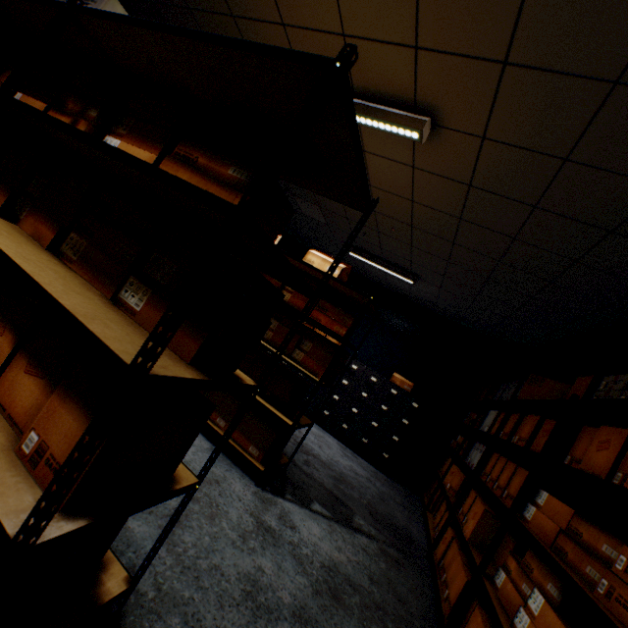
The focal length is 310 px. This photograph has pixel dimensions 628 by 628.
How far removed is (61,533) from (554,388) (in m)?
3.48

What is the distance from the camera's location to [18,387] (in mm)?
935

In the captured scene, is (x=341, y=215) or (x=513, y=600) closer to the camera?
(x=513, y=600)

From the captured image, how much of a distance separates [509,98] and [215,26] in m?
2.36

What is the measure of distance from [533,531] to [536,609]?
423mm

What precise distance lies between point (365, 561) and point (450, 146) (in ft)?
10.4

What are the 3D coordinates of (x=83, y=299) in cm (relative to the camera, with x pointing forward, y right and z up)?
(92, -67, 4)

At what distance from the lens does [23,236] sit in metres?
1.20

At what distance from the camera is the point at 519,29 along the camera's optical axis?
147 centimetres

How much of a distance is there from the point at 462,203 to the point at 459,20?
1.45 meters

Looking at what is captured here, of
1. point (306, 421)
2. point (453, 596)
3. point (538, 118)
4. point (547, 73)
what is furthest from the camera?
point (306, 421)

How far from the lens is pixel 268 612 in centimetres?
150

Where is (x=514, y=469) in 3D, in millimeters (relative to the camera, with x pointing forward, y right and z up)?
(2451, 1566, -1214)

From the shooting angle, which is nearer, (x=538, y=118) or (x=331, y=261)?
(x=538, y=118)

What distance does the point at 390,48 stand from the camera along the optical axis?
1906 mm

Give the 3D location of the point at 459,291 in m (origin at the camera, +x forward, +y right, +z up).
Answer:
(4.59, 2.13, 0.32)

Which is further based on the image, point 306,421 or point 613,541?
point 306,421

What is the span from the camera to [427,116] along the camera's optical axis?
2.19 meters

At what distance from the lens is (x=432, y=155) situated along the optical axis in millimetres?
2492

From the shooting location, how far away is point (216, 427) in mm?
2766

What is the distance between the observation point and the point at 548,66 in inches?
60.6

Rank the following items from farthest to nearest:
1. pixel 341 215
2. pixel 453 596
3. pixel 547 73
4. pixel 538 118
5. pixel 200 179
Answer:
1. pixel 341 215
2. pixel 453 596
3. pixel 538 118
4. pixel 547 73
5. pixel 200 179

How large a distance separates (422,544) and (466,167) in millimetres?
3697
